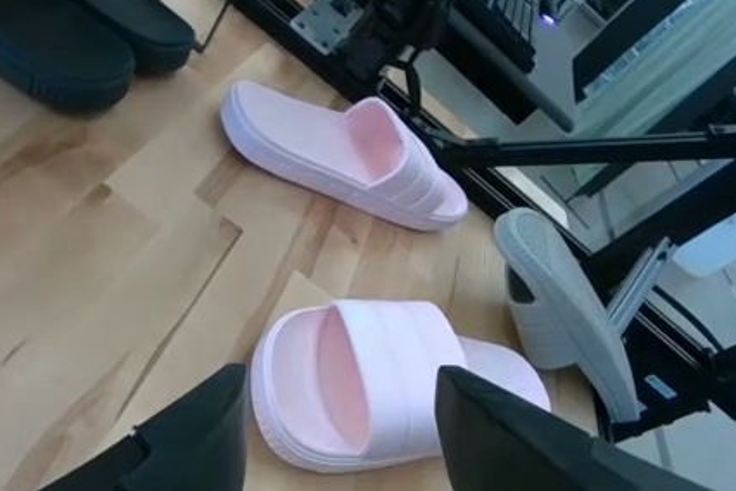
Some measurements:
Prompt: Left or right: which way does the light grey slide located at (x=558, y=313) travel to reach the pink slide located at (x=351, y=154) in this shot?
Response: left

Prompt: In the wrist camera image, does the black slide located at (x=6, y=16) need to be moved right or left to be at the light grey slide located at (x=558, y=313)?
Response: right

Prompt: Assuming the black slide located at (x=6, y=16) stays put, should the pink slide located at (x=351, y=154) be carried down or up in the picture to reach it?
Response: up

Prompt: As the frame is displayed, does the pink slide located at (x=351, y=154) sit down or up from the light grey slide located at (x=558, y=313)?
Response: up

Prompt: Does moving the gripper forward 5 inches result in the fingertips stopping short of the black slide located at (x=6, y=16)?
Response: yes

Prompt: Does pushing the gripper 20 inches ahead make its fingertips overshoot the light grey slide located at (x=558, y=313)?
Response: yes

